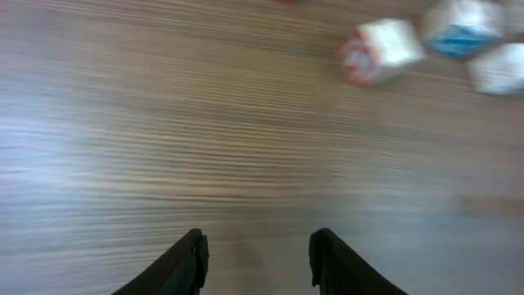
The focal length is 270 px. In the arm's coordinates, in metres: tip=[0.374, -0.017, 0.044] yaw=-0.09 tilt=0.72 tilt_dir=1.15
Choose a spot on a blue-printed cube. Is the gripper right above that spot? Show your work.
Blue-printed cube: pixel (463, 29)
Going straight down, the gripper lands at: (232, 229)
Gap right in the picture ~ 0.171 m
Gap up in the picture ~ 0.146 m
Picture right, in the arm's axes = (cos(yaw), sin(yaw)) = (cos(-0.09), sin(-0.09)) = (0.996, -0.090)
Picture up, in the arm's axes = (-sin(yaw), cos(yaw)) = (0.090, 0.996)
Move = gap right * picture right + gap up * picture up = 0.171 * (0.996, -0.090) + 0.146 * (0.090, 0.996) = (0.183, 0.130) m
Goal = tip + move = (0.374, -0.017) + (0.183, 0.130) = (0.557, 0.113) m
Distance to move = sqrt(0.183**2 + 0.130**2) = 0.224 m
Lined up (within 0.02 m)? 0.224 >= 0.02, so no
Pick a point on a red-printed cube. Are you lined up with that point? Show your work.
Red-printed cube: pixel (377, 50)
Going straight down, the gripper lands at: (232, 229)
Gap right in the picture ~ 0.084 m
Gap up in the picture ~ 0.110 m
Picture right, in the arm's axes = (cos(yaw), sin(yaw)) = (cos(-0.09), sin(-0.09)) = (0.996, -0.090)
Picture up, in the arm's axes = (-sin(yaw), cos(yaw)) = (0.090, 0.996)
Move = gap right * picture right + gap up * picture up = 0.084 * (0.996, -0.090) + 0.110 * (0.090, 0.996) = (0.094, 0.102) m
Goal = tip + move = (0.374, -0.017) + (0.094, 0.102) = (0.468, 0.085) m
Distance to move = sqrt(0.094**2 + 0.102**2) = 0.139 m
Lined up (within 0.02 m)? 0.139 >= 0.02, so no
